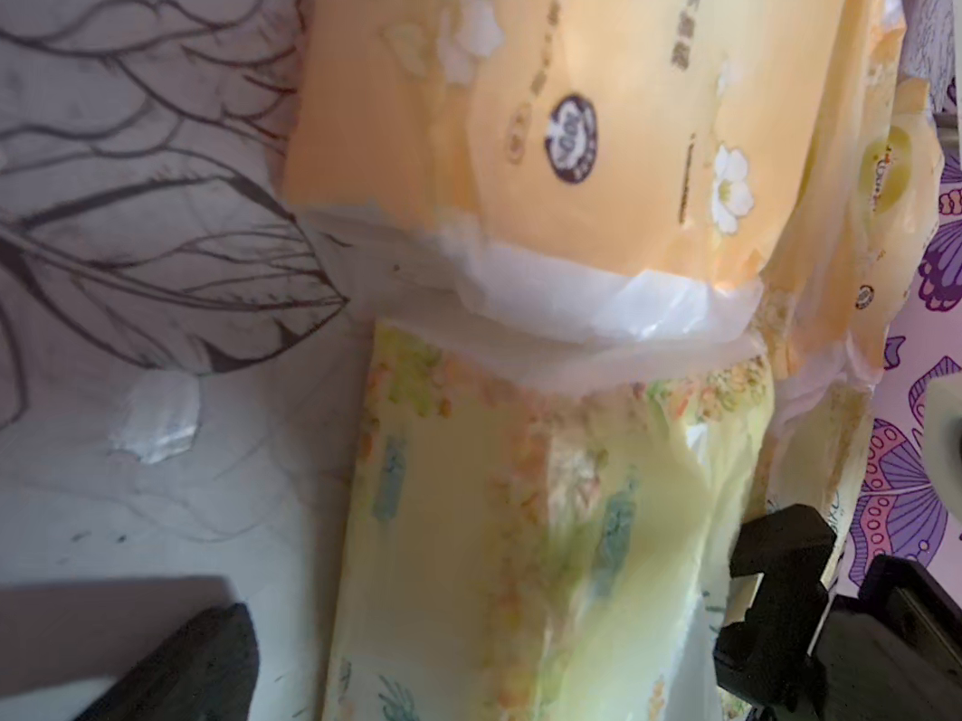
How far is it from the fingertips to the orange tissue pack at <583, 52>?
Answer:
82 millimetres
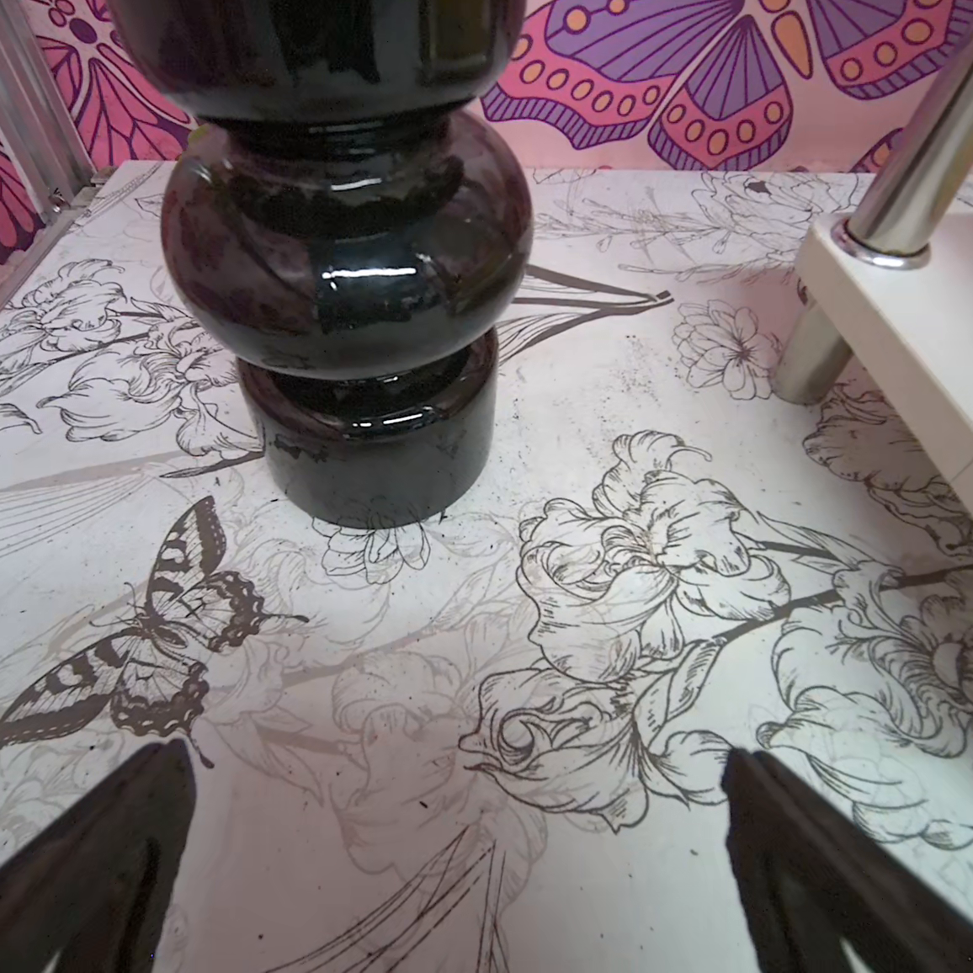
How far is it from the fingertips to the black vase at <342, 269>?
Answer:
103 millimetres
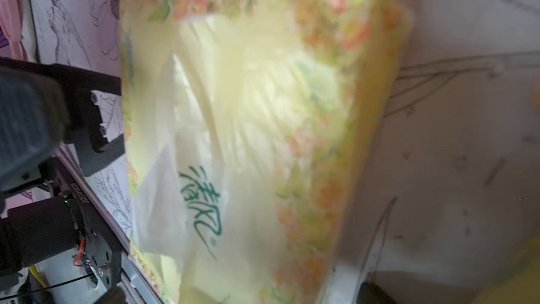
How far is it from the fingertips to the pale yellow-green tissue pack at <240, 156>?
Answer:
58 millimetres
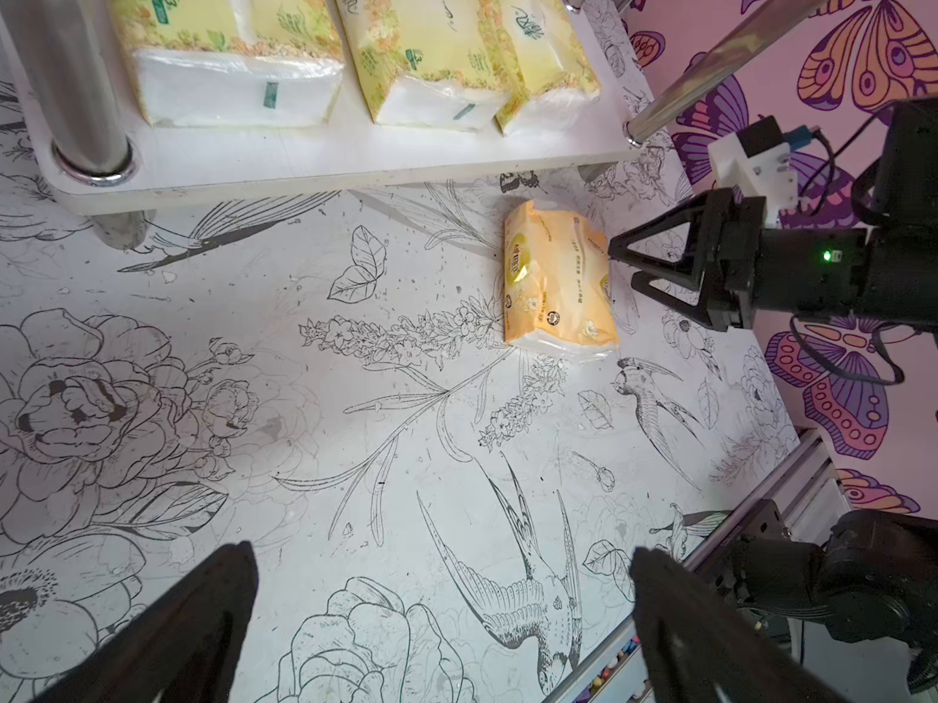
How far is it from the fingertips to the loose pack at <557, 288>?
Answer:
273 millimetres
